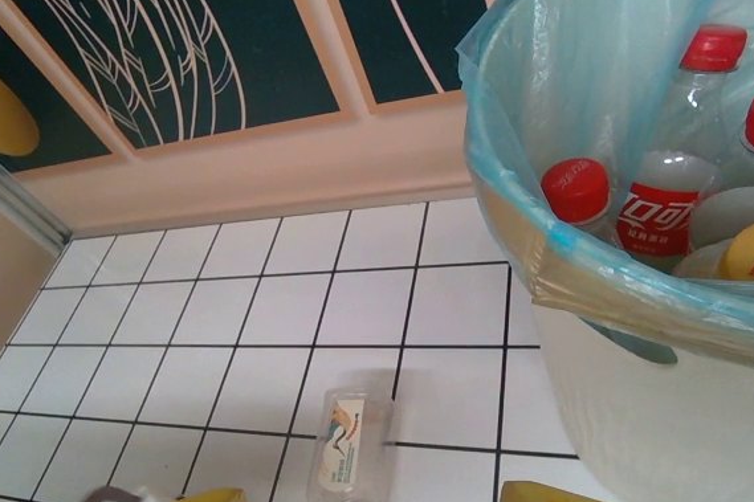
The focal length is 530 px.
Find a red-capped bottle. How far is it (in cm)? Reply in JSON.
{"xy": [688, 149], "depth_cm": 30.5}
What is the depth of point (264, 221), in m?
0.707
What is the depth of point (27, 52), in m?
0.605
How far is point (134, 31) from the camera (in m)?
0.554
